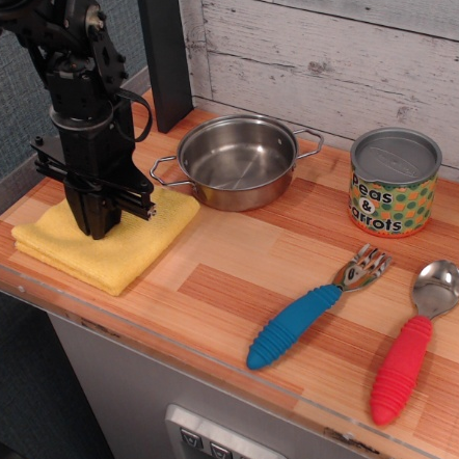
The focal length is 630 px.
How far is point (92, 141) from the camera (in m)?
0.423
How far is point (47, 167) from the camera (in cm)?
47.4
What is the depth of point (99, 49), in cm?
37.8
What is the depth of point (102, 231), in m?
0.478
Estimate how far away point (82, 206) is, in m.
0.476
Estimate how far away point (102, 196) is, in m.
0.452
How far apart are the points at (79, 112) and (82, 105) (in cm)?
0.7
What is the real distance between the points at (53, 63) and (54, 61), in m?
0.002
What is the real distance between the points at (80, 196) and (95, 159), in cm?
4.8
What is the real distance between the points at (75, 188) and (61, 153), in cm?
2.7
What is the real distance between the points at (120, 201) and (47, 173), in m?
0.069
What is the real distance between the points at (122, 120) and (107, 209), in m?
0.065
